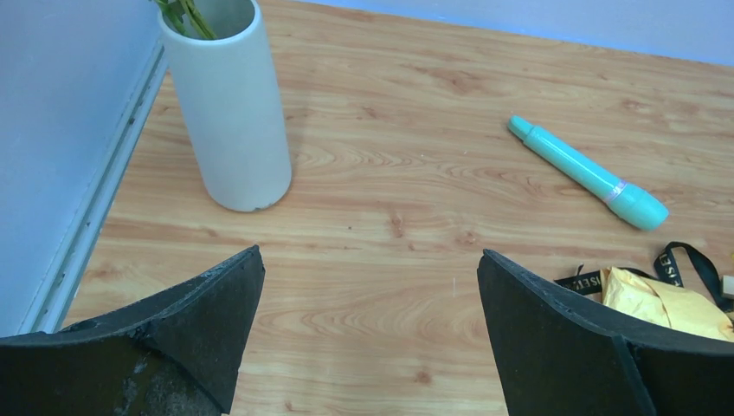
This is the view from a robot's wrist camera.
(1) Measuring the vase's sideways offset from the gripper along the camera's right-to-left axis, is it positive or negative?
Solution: positive
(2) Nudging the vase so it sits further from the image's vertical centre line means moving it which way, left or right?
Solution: left
